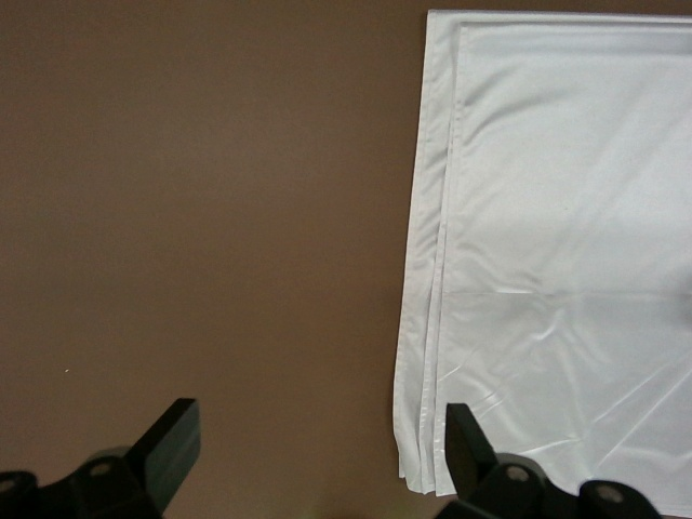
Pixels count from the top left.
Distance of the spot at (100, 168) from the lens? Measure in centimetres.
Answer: Approx. 59.3 centimetres.
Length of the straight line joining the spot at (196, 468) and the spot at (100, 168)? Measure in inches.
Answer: Approx. 19.3 inches.
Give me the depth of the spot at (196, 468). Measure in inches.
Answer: Approx. 26.7 inches.
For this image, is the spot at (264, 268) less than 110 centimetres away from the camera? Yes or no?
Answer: Yes.
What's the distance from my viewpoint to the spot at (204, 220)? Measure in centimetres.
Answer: Approx. 59.9 centimetres.
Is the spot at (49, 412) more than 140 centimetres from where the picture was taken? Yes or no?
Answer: No.
